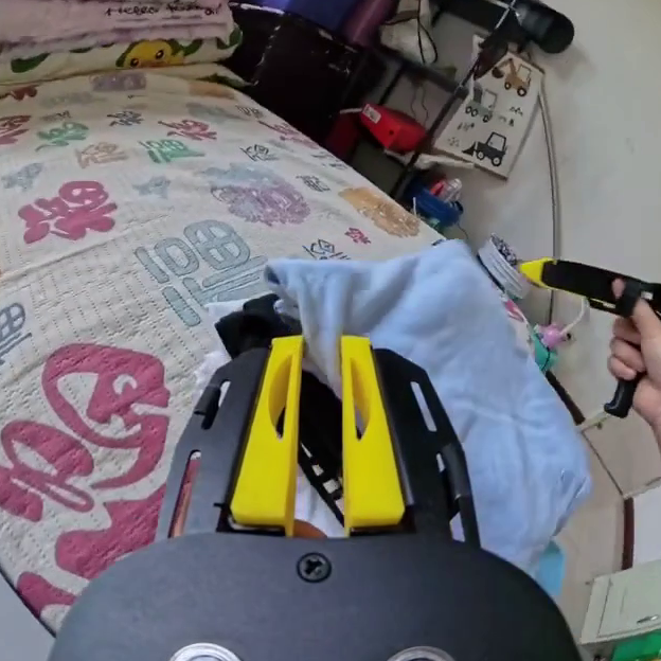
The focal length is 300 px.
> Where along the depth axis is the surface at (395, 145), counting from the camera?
1.391 metres.
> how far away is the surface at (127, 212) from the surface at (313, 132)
1.547 metres.
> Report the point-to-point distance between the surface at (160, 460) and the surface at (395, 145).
1.678 metres.
